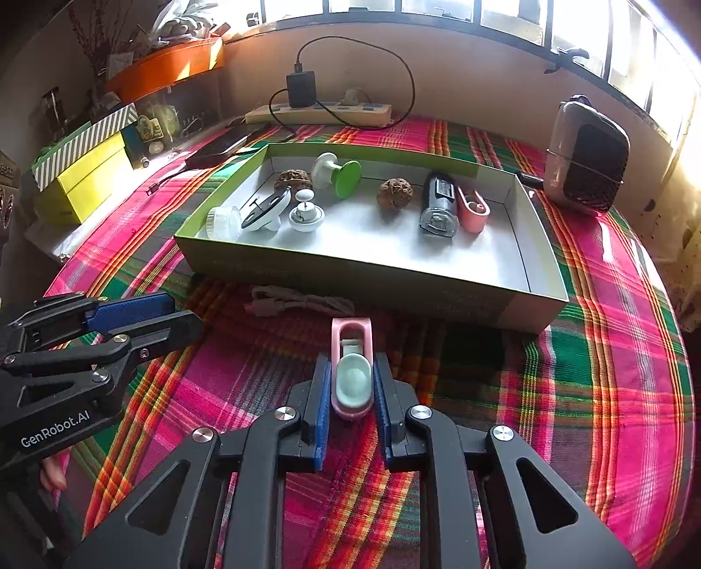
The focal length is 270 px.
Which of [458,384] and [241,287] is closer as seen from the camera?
[458,384]

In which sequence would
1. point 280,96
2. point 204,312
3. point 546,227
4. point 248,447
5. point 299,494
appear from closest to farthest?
point 248,447, point 299,494, point 204,312, point 546,227, point 280,96

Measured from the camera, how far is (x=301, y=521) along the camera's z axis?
84mm

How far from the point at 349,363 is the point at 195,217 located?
14.4 centimetres

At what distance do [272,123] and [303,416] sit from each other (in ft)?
1.53

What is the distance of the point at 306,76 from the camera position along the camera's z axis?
0.33 m

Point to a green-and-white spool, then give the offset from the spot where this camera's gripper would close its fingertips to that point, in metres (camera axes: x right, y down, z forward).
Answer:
(337, 172), offset (-0.010, -0.133, 0.071)

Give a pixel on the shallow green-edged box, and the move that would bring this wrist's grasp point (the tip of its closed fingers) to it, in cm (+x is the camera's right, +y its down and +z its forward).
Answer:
(363, 280), offset (0.6, -4.3, 0.6)

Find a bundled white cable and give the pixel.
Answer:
[298, 303]

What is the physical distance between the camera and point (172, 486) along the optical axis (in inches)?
1.81

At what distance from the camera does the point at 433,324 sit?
0.472 ft

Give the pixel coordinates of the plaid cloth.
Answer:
[591, 393]

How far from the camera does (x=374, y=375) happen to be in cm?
10.3

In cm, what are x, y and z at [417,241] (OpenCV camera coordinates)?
(4.9, -3.7, 18.6)

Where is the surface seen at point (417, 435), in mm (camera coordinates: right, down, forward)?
(21, 43, 72)

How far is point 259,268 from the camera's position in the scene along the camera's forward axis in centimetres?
14.8

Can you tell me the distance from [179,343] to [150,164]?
0.44 metres

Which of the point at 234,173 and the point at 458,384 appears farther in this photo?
the point at 234,173

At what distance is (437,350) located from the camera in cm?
13.5

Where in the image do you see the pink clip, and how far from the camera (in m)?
[351,372], 0.105 m

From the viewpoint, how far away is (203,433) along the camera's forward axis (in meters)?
0.06

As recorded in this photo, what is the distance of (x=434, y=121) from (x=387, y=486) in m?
0.52
